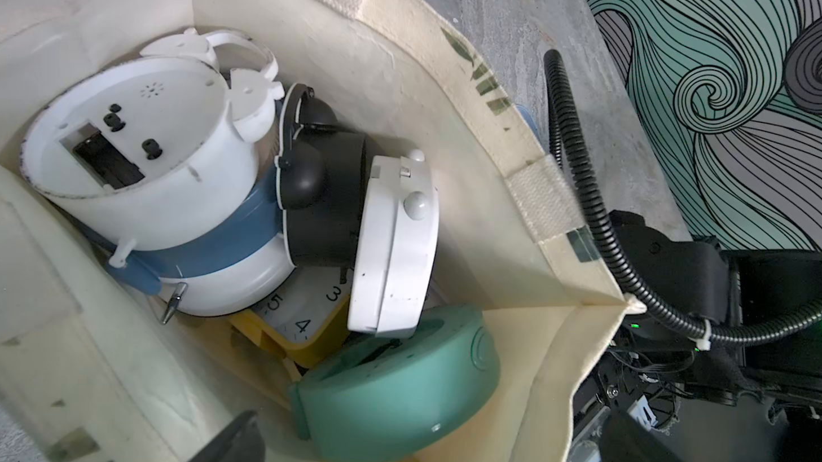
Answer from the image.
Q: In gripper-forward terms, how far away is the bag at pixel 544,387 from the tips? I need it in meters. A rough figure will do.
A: About 0.06 m
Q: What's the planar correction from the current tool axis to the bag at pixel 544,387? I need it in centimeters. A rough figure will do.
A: Right 5 cm, then down 7 cm
